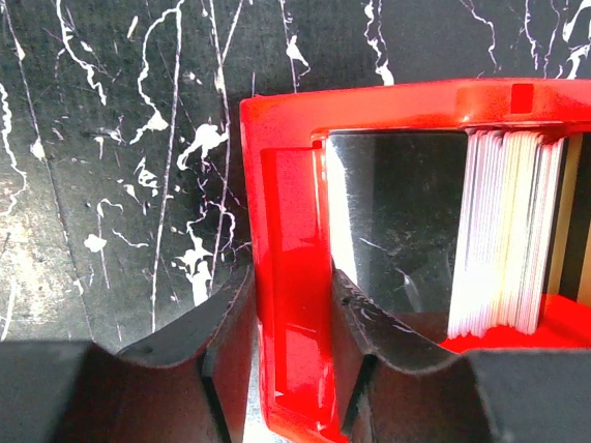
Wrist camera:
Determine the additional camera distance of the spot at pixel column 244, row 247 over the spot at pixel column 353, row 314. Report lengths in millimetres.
65 millimetres
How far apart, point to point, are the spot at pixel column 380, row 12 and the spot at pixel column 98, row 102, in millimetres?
112 millimetres
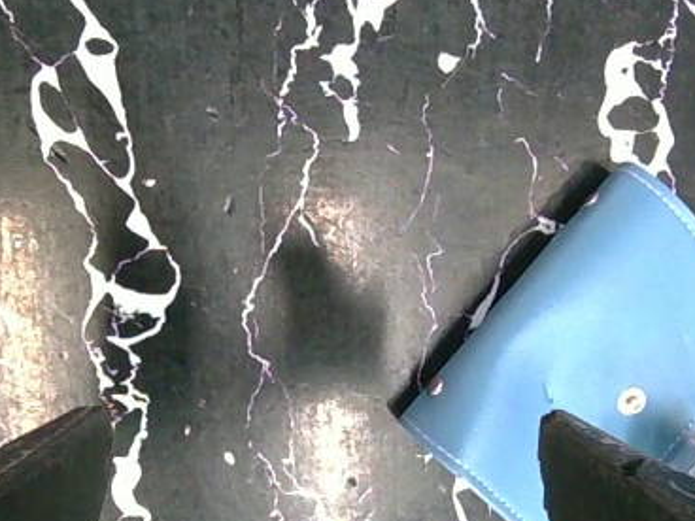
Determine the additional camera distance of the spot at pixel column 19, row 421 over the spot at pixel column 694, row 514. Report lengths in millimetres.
114 millimetres
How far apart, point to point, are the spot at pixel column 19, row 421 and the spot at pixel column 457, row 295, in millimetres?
134 millimetres
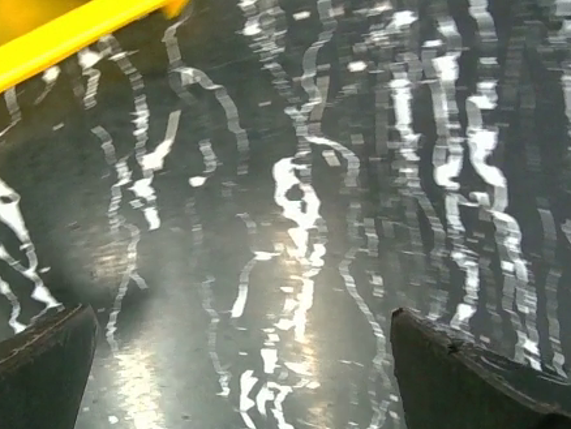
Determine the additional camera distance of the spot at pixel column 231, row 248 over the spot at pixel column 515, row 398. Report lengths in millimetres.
204 millimetres
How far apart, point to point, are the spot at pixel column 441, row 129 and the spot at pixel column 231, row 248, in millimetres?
183 millimetres
